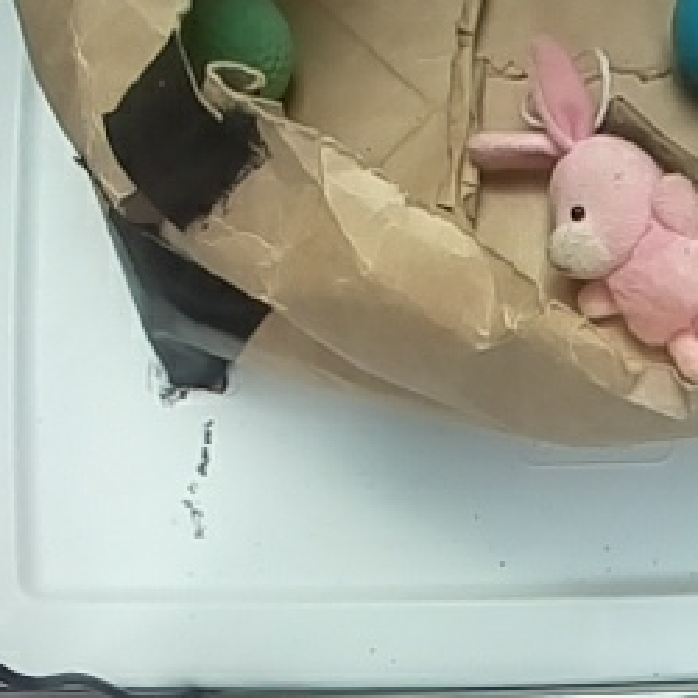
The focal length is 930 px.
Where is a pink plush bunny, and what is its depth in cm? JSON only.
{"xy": [632, 224], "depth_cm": 25.1}
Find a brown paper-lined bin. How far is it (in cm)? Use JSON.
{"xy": [364, 255], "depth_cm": 16.1}
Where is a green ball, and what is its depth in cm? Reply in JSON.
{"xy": [235, 37], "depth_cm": 25.5}
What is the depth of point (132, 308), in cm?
28.8
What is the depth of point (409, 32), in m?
0.285
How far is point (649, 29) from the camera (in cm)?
28.8
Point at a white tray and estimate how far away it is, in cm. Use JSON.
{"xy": [621, 503], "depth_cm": 28.0}
